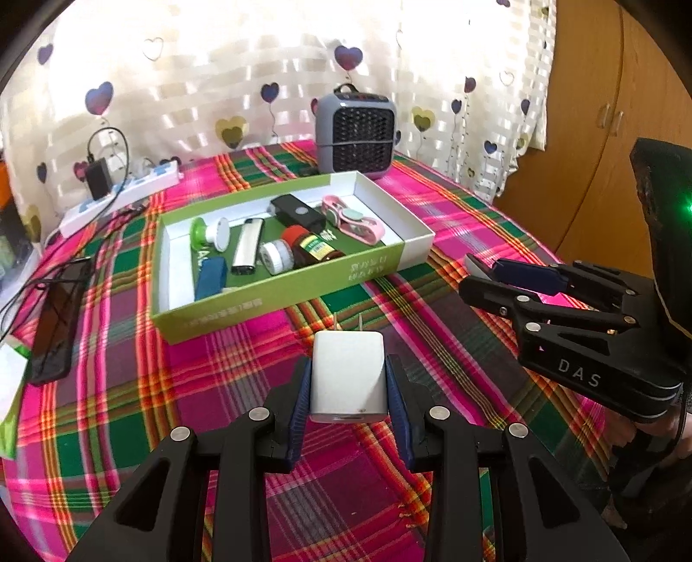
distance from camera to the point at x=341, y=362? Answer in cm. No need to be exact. Somewhere near 11cm.
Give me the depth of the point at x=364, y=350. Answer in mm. Close to 116mm.
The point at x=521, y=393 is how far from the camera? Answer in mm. It's about 163mm away.
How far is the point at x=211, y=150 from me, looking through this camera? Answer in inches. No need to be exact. Approximately 17in.
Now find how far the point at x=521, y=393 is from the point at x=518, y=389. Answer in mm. About 4mm.
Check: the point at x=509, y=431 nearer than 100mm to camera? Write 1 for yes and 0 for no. 1
